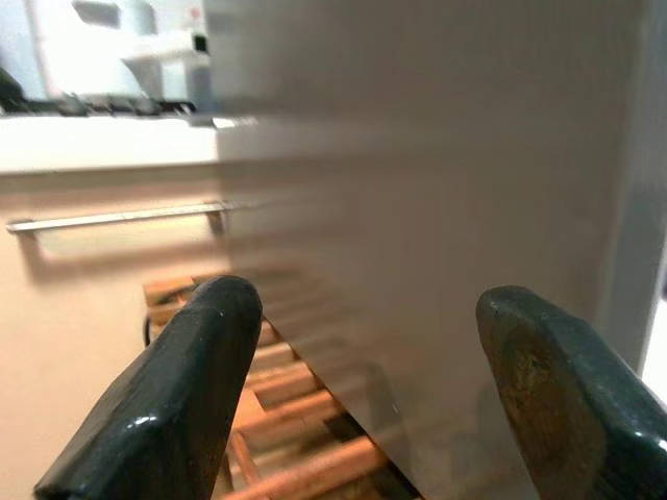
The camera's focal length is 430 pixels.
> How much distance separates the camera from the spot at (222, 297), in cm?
8.3
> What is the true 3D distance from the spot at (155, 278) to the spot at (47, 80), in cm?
42.6
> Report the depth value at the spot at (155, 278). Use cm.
46.7
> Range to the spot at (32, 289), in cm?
41.8
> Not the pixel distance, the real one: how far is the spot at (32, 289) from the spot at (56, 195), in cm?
9.8
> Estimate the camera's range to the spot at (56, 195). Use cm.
40.7
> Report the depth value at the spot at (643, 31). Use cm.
8.6
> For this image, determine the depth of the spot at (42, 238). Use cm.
41.1
